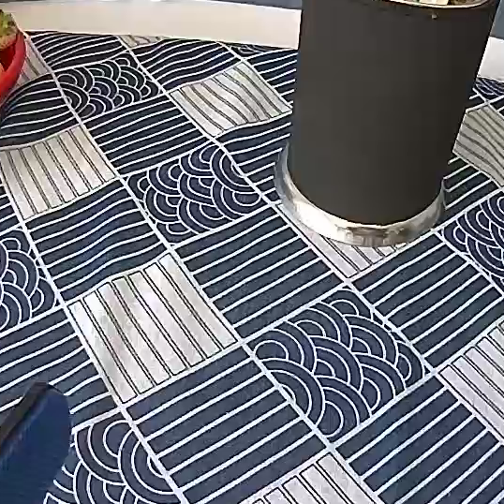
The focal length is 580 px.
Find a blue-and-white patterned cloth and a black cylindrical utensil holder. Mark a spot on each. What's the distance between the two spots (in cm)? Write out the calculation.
Blue-and-white patterned cloth: pixel (208, 366), depth ≈ 29.7 cm
Black cylindrical utensil holder: pixel (381, 104), depth ≈ 29.3 cm
Offset in the image plane ≈ 16.5 cm
Depth offset = 29.7 − 29.3 = 0.4 cm
Straight-line distance = √(offset in the image plane² + depth offset²) = √(16.5² + 0.4²) = 16.5 cm
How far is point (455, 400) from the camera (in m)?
0.294
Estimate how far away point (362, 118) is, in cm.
30.2
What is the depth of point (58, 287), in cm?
32.2
